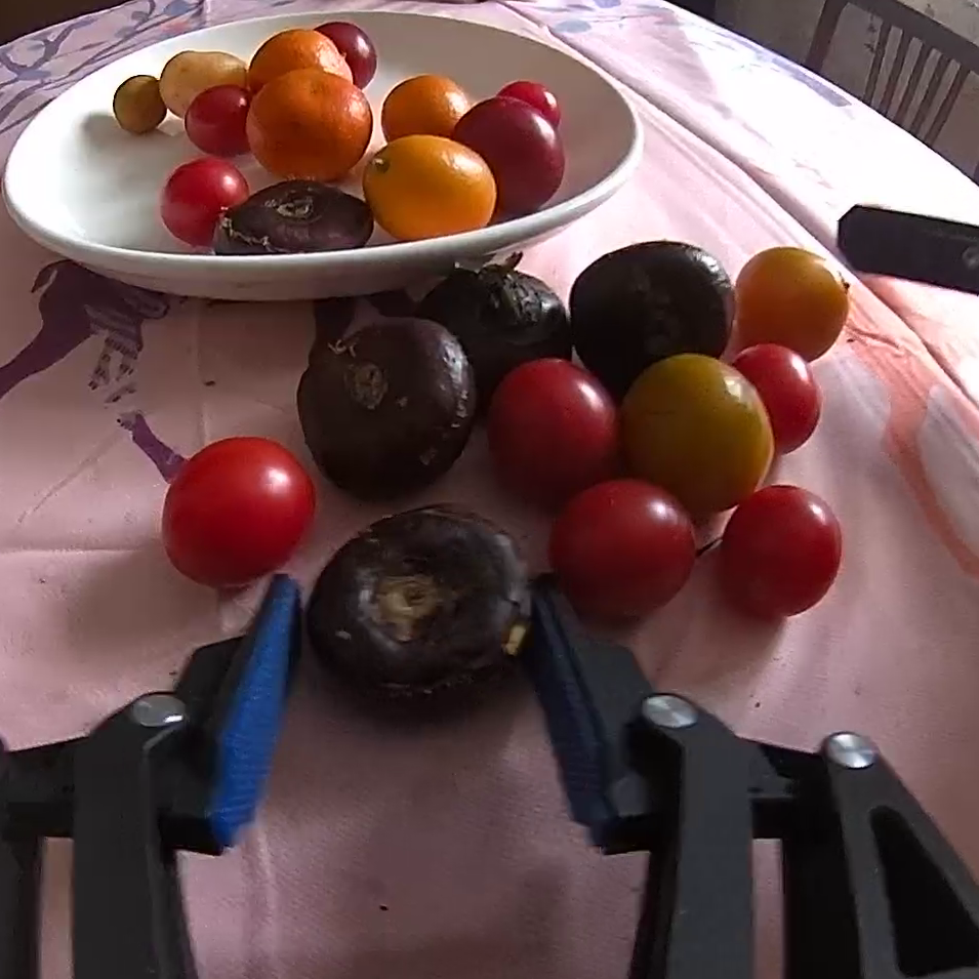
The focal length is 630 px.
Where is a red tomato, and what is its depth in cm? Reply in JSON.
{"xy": [240, 504], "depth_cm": 11.6}
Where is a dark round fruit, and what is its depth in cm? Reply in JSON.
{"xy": [388, 398], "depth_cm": 13.4}
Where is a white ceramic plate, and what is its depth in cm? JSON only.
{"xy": [80, 186], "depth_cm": 21.8}
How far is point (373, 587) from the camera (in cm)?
11.1
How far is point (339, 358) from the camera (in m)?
0.143
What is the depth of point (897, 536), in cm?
13.4
